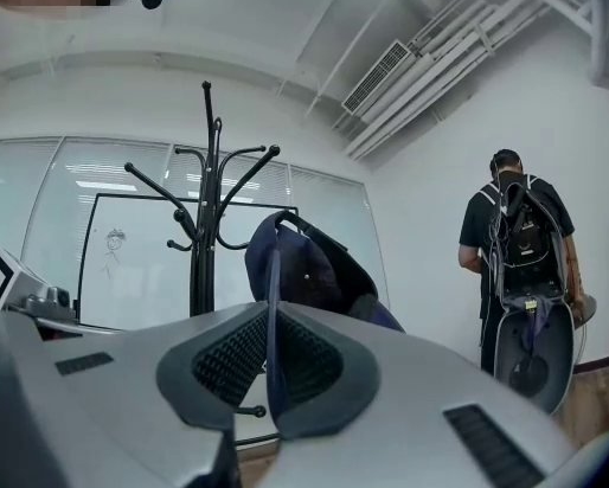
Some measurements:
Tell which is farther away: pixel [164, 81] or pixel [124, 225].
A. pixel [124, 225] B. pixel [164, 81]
B
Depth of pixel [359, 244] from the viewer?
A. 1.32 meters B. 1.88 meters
B
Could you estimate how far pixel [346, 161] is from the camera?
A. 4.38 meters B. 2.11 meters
B
